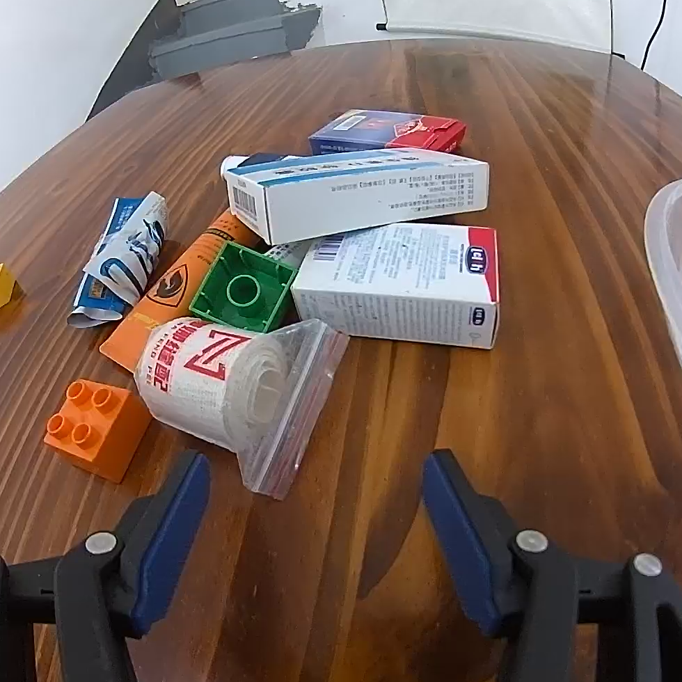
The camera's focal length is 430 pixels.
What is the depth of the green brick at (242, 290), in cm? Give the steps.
Physical size: about 3.5 cm
Endpoints: (205, 276), (290, 308)
Size in pixels = sqrt((290 - 205)^2 + (308 - 276)^2) = 91 px
Depth = focal length * physical size / size in pixels = 430 * 3.5 / 91 = 16.5 cm
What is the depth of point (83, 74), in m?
1.413
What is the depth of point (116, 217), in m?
0.214
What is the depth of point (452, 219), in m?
0.199
